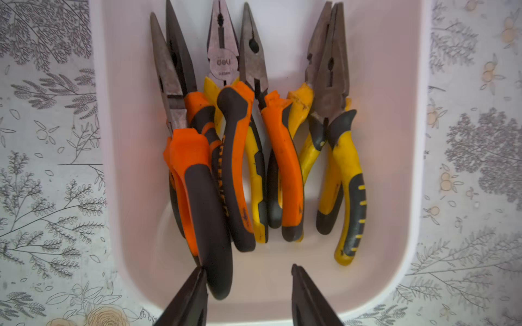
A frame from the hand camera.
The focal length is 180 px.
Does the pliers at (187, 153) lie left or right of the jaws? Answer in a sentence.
To reach the pliers at (187, 153), the hand has to go left.
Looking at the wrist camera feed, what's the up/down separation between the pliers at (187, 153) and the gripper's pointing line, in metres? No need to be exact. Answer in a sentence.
Aligning the fingers with the pliers at (187, 153), as seen in the wrist camera, takes a vertical move of 0.05 m up.
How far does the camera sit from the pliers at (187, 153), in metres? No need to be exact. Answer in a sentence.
Along the camera's viewing axis, the pliers at (187, 153) is 0.09 m out.
